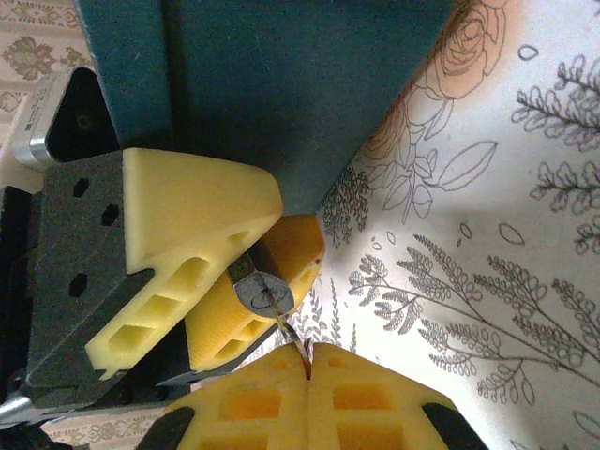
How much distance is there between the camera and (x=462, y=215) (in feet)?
0.301

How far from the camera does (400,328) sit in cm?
12.1

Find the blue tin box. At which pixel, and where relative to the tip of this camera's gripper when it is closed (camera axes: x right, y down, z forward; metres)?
(281, 84), offset (-0.007, -0.071, -0.001)

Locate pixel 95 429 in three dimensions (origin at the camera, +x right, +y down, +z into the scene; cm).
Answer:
(-36.7, 36.2, 63.9)

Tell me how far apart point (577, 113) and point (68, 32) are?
74.9 cm

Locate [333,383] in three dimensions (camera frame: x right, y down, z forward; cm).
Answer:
(0.6, 3.1, 7.1)

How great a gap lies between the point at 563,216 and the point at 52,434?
81.1 cm

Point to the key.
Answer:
(292, 336)

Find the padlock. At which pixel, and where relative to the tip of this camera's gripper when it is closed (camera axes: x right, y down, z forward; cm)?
(261, 289), offset (-1.2, -1.8, 0.6)

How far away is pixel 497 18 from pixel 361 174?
2.80 inches

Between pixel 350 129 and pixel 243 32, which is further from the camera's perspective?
pixel 350 129

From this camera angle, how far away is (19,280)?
10.2 centimetres

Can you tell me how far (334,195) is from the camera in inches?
6.61

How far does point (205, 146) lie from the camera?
0.107 metres

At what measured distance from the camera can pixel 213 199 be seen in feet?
0.291

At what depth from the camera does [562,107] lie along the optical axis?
0.066m

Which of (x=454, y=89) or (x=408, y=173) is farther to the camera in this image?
(x=408, y=173)

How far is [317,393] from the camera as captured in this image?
0.068 metres

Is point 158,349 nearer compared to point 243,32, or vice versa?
point 243,32
